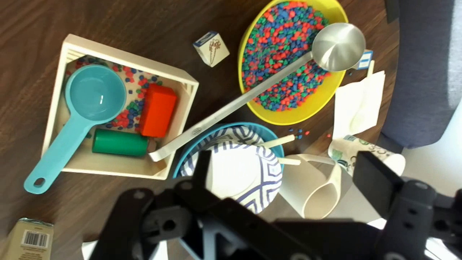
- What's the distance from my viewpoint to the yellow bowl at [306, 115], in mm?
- That's 392 mm.
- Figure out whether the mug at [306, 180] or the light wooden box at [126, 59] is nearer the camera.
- Should be the light wooden box.
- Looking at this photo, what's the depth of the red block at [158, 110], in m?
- 0.322 m, roughly.
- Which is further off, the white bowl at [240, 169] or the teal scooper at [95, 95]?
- Probably the white bowl.
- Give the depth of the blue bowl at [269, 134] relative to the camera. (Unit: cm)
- Close to 37.8 cm.
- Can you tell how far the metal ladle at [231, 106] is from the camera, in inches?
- 12.5 in, roughly.
